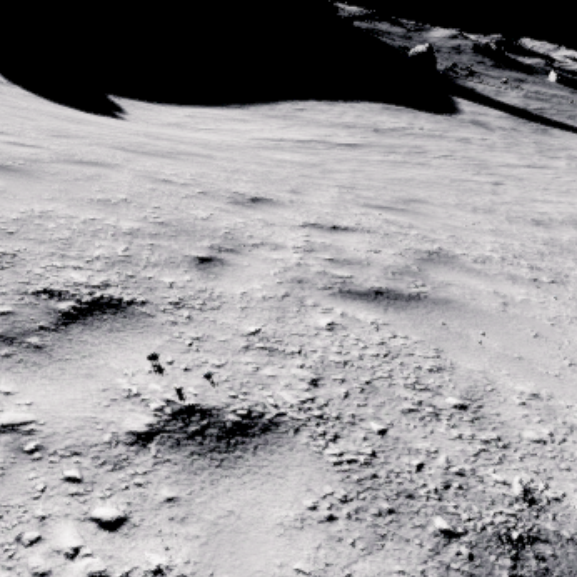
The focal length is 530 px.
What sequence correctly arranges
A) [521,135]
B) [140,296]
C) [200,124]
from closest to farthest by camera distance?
[140,296] < [200,124] < [521,135]

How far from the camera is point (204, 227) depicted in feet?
16.0

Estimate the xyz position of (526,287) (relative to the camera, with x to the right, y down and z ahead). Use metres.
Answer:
(2.18, -0.06, 5.59)

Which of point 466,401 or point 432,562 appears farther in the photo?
point 466,401

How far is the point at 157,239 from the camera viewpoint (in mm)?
4204

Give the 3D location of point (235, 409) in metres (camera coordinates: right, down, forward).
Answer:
(-0.24, 0.51, 2.40)

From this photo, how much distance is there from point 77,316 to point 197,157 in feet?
24.6

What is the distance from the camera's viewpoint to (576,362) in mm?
4080

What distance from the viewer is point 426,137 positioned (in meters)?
29.7

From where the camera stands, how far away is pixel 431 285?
16.0ft

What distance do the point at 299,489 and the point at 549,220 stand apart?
9.87 metres

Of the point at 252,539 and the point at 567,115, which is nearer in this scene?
the point at 252,539

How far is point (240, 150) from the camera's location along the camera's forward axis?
44.4 feet

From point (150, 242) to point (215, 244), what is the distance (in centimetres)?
63

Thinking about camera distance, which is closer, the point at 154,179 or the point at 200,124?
the point at 154,179

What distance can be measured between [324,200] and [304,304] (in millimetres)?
4232

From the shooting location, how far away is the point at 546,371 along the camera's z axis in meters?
3.79

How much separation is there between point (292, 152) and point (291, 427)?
15.0 metres

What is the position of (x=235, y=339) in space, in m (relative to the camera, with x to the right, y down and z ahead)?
(-0.31, 0.27, 3.00)

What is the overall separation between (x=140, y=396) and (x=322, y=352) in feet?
3.86

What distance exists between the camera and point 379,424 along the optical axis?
2643 mm

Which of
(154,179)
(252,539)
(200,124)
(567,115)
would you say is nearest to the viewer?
(252,539)

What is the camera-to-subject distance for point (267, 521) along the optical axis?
1.90m
